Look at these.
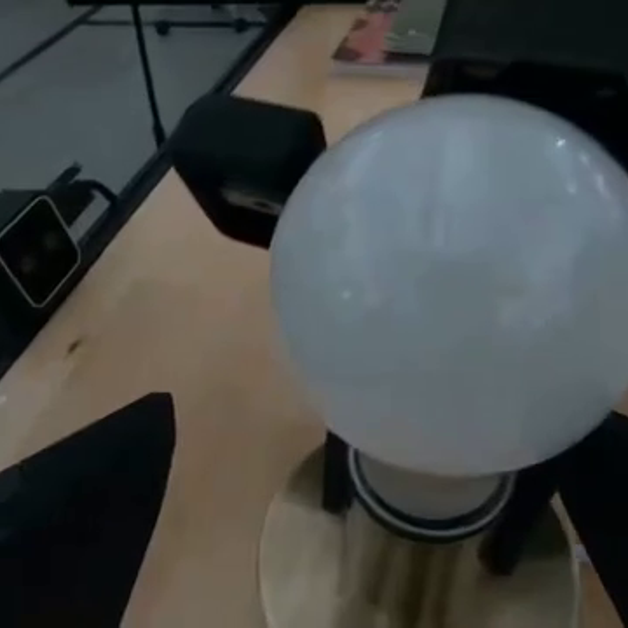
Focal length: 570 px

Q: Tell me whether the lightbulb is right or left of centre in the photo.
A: right
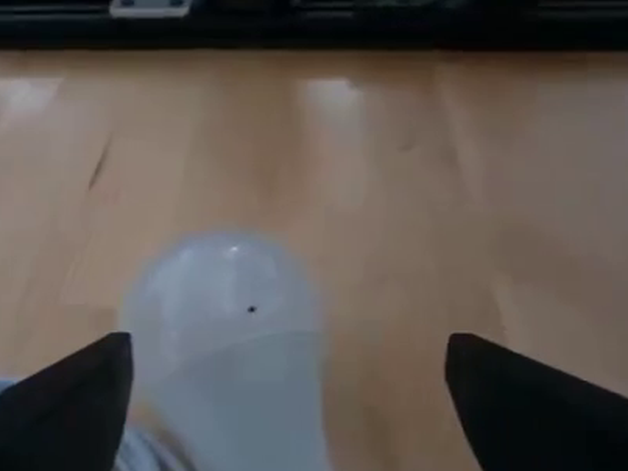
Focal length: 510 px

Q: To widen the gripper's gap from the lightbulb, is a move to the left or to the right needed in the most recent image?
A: right
